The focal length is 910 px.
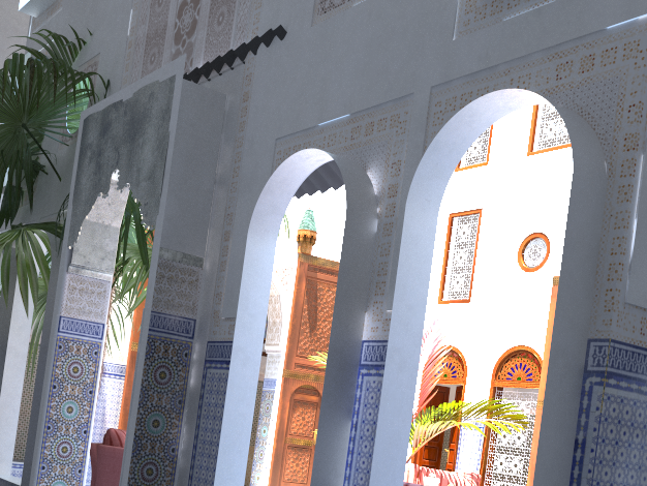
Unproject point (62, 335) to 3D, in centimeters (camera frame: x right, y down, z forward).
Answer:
(-147, 51, 501)

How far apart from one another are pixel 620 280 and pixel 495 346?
6544 millimetres

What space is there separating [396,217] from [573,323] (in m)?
0.95

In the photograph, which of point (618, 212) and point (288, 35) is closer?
point (618, 212)

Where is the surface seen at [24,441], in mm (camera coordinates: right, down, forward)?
(-3362, 2191, 9770)

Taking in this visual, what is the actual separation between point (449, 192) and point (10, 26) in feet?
16.7

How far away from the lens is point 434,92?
3.32 metres

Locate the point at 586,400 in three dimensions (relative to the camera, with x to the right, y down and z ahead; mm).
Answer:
(717, 431, 2497)

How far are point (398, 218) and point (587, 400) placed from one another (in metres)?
1.06

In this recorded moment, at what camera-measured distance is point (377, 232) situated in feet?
11.1

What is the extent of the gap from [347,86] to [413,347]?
3.92ft

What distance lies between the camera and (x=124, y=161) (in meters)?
4.66

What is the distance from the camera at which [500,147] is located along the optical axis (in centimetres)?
958

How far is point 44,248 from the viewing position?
6.17 m

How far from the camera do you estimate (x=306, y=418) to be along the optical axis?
8.68m

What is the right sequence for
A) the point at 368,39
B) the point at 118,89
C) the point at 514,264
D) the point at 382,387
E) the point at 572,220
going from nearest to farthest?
the point at 572,220 < the point at 382,387 < the point at 368,39 < the point at 118,89 < the point at 514,264

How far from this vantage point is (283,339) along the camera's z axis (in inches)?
343

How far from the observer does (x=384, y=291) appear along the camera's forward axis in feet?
10.7

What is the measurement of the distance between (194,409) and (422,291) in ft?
5.12

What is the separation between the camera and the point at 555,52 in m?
2.91

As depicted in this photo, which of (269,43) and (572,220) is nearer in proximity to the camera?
(572,220)

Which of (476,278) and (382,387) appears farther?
(476,278)

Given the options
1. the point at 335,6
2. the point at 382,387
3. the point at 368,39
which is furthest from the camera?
the point at 335,6
